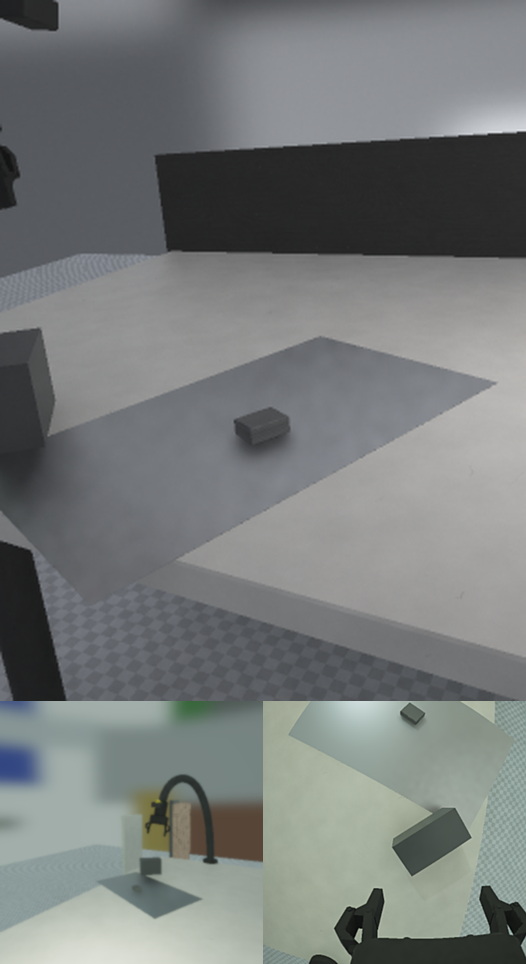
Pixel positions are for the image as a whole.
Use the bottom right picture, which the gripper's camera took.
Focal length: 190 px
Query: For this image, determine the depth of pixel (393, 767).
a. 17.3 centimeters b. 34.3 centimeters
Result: b
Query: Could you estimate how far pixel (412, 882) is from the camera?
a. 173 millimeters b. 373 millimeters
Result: b
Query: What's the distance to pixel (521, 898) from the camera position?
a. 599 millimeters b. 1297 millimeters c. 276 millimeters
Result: b
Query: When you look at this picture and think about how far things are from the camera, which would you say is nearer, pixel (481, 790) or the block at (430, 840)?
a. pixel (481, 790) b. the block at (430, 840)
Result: b
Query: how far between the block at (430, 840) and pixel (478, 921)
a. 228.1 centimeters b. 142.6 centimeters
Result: b
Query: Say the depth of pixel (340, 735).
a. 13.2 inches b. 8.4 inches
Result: a
